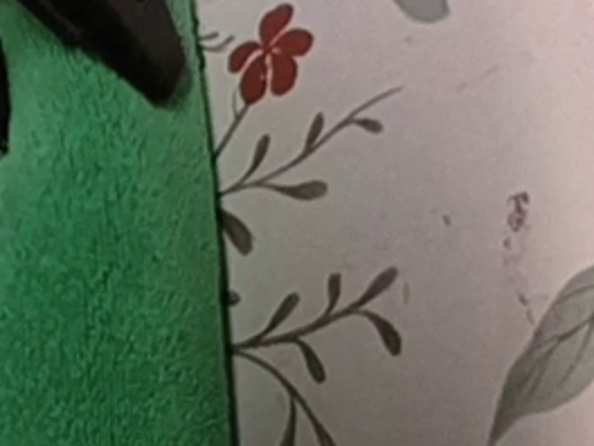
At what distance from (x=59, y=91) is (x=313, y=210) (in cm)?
4.4

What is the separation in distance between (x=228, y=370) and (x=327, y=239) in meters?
0.026

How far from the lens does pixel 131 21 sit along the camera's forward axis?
0.346 ft

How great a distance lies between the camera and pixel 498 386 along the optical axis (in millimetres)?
100

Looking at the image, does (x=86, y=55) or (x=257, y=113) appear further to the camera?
(x=257, y=113)

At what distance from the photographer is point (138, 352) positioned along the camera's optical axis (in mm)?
100

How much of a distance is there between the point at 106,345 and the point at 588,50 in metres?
0.080

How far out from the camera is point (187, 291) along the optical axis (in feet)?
0.365

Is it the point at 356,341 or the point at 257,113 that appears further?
the point at 257,113

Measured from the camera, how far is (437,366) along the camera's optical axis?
0.346 ft

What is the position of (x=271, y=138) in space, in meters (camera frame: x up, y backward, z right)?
(0.014, -0.132, -0.004)

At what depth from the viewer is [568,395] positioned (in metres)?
0.095

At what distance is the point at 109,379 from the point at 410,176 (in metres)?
0.054

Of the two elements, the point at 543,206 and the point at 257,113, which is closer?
the point at 543,206

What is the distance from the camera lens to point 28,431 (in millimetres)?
90

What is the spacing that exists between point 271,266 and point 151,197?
0.025 meters

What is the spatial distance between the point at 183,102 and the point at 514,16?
0.055 meters

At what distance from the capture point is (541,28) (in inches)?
4.36

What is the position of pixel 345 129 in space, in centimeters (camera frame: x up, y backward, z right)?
(1.5, -12.4, 0.8)

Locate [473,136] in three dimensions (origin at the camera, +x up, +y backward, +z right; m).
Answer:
(0.013, -0.112, 0.026)

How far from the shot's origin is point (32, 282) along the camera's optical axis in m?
0.097
